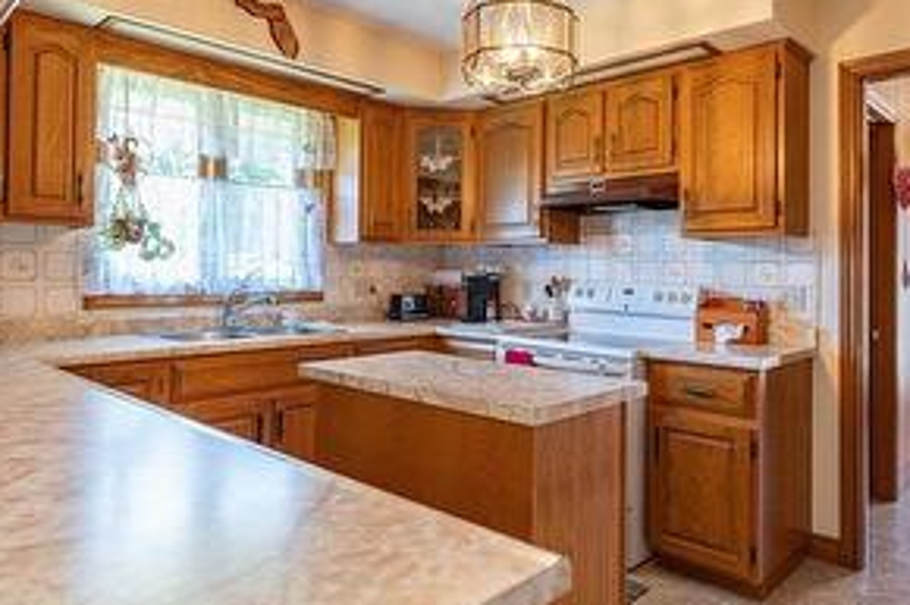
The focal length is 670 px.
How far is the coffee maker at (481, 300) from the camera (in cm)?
381.1
